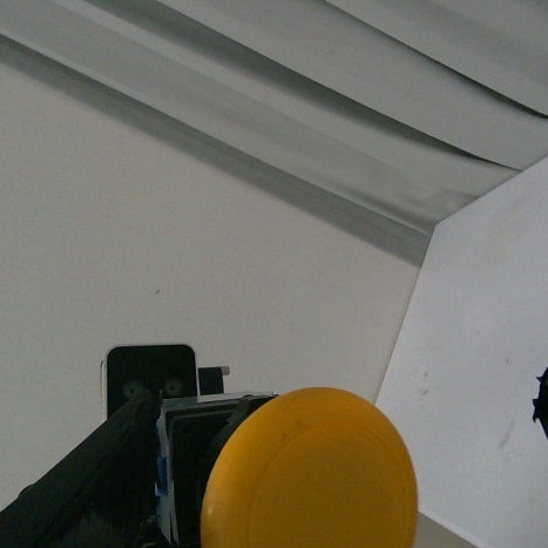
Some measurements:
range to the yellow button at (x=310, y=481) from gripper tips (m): 0.03
